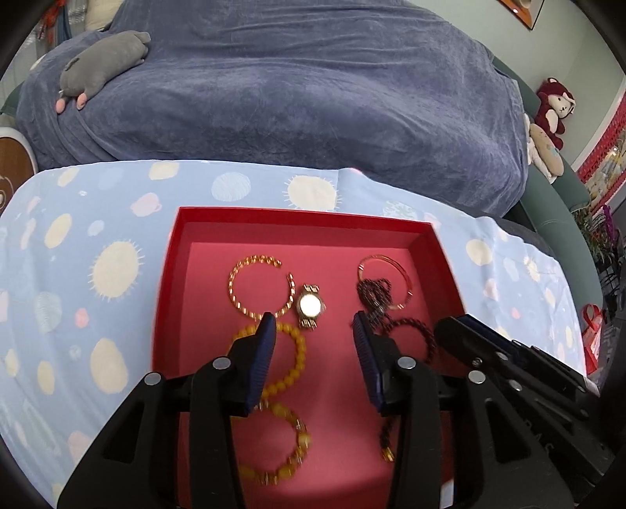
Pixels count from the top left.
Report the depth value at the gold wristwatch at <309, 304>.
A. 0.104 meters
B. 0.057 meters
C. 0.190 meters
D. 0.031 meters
C
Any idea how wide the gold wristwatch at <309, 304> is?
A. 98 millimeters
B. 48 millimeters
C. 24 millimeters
C
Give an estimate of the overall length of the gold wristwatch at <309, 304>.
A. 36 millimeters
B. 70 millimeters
A
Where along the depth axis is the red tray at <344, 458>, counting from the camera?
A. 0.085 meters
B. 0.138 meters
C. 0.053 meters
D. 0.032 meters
B
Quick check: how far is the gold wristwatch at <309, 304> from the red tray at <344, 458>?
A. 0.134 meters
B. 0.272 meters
A
